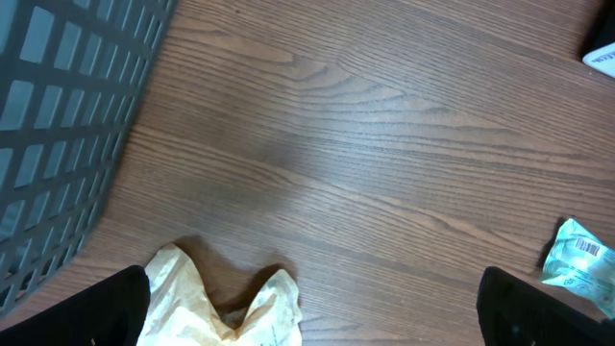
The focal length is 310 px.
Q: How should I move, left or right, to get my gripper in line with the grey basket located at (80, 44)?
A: Pretty sure it's left.
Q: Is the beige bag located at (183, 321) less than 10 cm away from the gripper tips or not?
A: No
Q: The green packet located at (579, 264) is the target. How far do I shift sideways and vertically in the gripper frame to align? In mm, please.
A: It's 332 mm right and 196 mm down.
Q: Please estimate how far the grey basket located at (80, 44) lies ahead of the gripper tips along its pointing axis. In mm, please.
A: About 127 mm along the axis.
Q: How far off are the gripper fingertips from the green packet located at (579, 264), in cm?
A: I'd put it at 44.5 cm.
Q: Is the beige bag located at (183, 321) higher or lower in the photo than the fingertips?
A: In the photo, the beige bag located at (183, 321) appears lower than the fingertips.
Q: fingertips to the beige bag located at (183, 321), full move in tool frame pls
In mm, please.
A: Go 127 mm left, 197 mm down and 143 mm forward.
